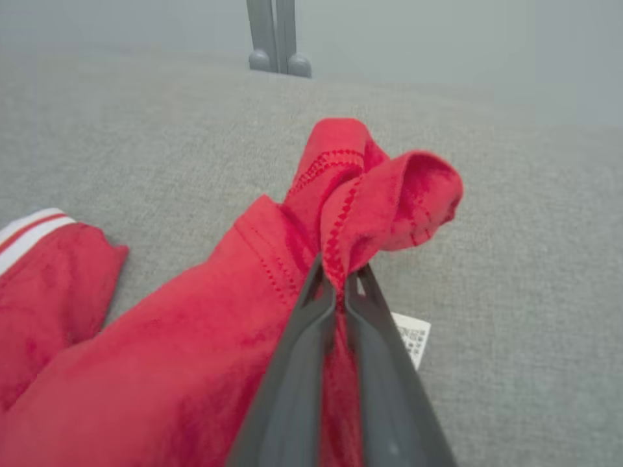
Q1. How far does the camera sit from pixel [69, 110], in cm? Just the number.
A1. 23.6

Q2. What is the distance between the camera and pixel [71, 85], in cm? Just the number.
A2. 25.7

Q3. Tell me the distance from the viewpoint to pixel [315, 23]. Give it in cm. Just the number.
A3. 49.5

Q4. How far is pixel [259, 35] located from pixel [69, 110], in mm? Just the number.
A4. 389

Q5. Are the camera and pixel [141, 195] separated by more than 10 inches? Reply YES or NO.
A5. NO.

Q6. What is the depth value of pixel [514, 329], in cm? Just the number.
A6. 14.7

